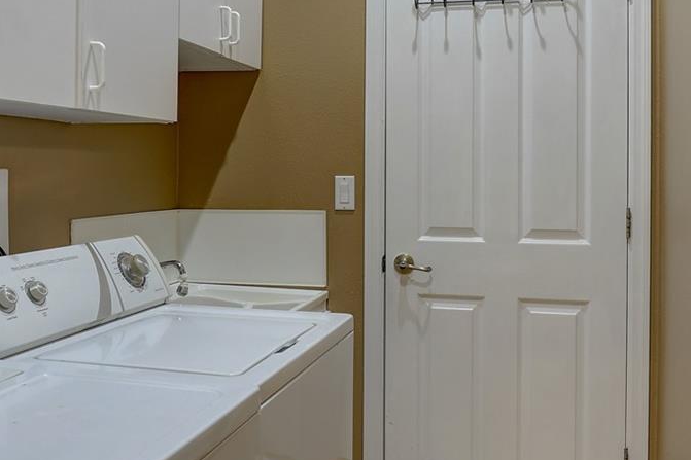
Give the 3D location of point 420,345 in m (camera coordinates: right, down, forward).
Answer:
(0.26, 0.39, 2.46)

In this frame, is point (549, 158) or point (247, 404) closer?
point (247, 404)

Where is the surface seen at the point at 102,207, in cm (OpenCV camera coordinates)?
(-75, -8, 213)

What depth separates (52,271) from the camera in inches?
61.4

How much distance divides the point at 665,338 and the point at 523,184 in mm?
639

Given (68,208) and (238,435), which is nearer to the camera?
(238,435)

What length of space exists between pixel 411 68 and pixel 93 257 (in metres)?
1.26

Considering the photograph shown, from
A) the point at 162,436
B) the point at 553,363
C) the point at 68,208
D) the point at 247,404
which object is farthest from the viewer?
the point at 553,363

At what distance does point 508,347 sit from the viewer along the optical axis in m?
2.39

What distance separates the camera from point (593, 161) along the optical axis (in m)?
2.27

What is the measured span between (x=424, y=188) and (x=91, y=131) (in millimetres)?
1116

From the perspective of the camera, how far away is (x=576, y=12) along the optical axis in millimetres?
2245

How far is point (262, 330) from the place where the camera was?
1621mm

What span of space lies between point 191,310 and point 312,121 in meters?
0.92

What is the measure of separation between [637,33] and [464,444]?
4.92 feet

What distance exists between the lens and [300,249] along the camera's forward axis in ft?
8.28

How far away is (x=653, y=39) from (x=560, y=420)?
1290 mm

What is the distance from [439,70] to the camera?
2.36m

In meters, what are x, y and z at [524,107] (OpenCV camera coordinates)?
(0.61, -0.42, 2.30)

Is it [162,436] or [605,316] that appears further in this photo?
[605,316]

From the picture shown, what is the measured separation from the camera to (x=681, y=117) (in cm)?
190

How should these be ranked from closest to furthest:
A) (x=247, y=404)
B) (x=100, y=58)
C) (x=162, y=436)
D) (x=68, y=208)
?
(x=162, y=436) < (x=247, y=404) < (x=100, y=58) < (x=68, y=208)

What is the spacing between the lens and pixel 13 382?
1.23 m
